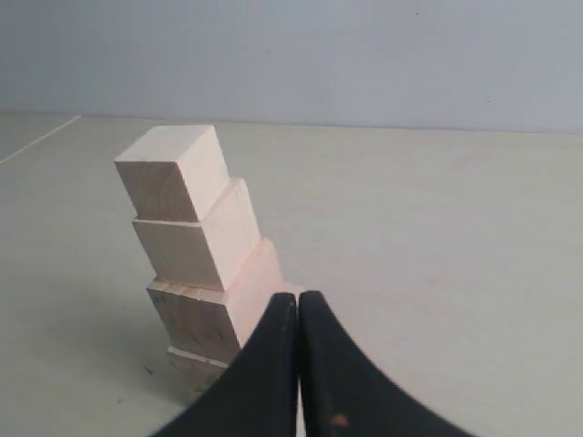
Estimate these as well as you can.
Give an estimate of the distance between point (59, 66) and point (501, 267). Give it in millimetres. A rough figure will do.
917 millimetres
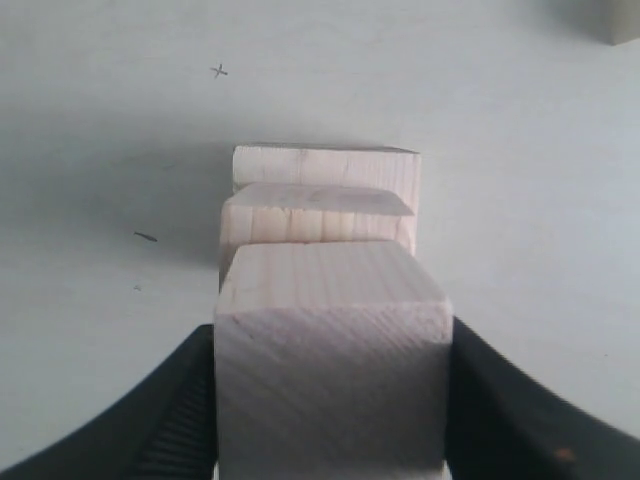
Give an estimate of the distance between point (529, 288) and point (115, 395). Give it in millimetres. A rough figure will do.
263 millimetres
